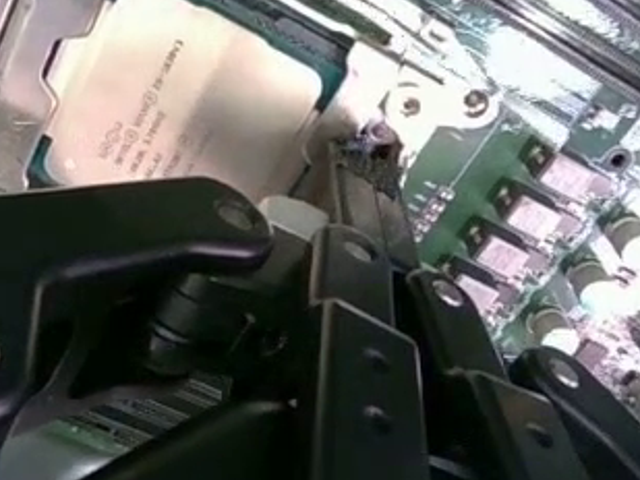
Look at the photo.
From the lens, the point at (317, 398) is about 8.4 centimetres away.
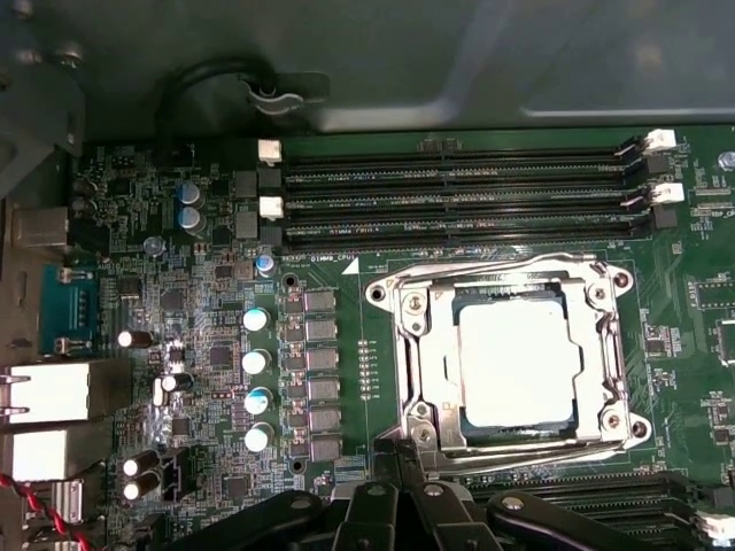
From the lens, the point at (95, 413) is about 13.8 centimetres away.
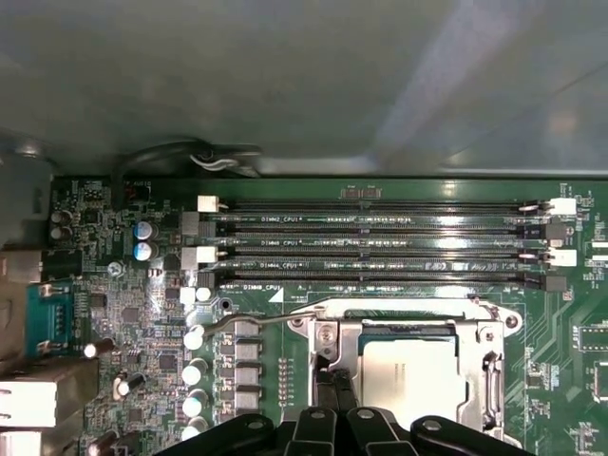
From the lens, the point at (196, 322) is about 16.7 centimetres away.
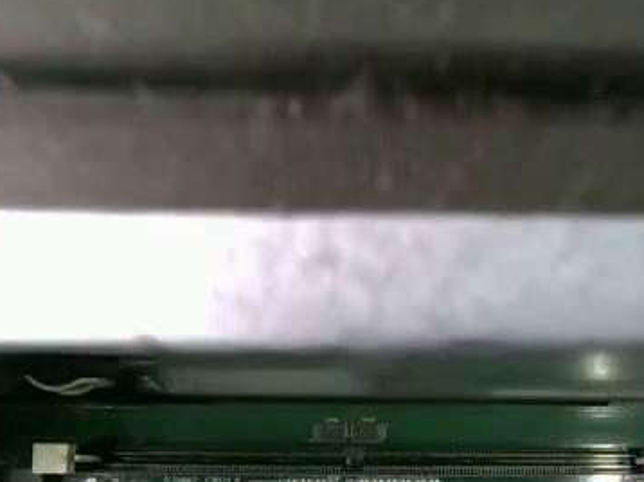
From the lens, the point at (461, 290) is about 2.7 centimetres away.
